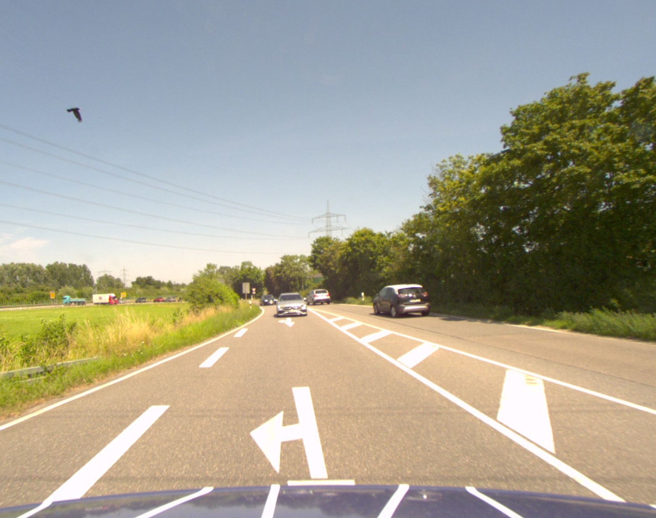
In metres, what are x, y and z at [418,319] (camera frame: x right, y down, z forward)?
(4.16, 2.95, 18.70)

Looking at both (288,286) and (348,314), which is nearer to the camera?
(348,314)

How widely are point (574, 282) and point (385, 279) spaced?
19.7 m

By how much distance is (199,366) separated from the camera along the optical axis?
8.28 m

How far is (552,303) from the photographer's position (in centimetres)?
1557

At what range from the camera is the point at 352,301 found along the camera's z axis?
116ft

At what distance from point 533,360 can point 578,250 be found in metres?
7.56

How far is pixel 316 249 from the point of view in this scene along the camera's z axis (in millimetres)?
51339

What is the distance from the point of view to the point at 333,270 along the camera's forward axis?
167 ft

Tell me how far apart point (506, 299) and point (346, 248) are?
24.1m

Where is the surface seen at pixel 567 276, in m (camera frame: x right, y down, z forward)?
(8.66, 0.75, 15.46)

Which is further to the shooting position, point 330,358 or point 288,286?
point 288,286

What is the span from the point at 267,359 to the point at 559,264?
12014mm

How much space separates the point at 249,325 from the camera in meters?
18.4

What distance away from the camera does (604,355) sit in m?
9.27

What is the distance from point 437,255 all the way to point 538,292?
8.92m

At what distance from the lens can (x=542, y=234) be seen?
16.1 meters

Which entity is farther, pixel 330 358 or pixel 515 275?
pixel 515 275

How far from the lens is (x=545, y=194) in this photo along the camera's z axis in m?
15.0

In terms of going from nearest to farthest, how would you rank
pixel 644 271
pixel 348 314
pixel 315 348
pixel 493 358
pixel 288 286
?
pixel 493 358
pixel 315 348
pixel 644 271
pixel 348 314
pixel 288 286

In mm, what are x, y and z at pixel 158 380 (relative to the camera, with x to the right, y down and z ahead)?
(-3380, 2393, 6952)

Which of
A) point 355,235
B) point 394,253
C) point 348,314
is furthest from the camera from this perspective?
point 355,235

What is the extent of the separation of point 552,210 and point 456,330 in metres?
5.32
